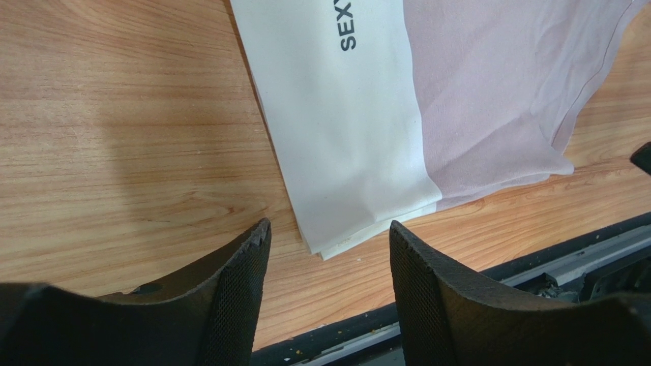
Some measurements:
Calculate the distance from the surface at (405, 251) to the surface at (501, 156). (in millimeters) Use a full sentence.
Between the surface at (405, 251) and the surface at (501, 156), the distance is 140 mm.
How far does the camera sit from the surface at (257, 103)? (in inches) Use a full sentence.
The z-distance from the camera to the surface at (257, 103) is 5 in.
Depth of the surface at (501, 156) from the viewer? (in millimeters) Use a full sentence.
Looking through the camera, the surface at (501, 156) is about 216 mm away.
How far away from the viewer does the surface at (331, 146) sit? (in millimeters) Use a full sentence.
The surface at (331, 146) lies at roughly 157 mm from the camera.
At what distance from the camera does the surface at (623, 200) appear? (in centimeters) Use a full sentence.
Along the camera's viewing axis, the surface at (623, 200) is 32 cm out.
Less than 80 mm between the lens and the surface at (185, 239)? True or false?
false
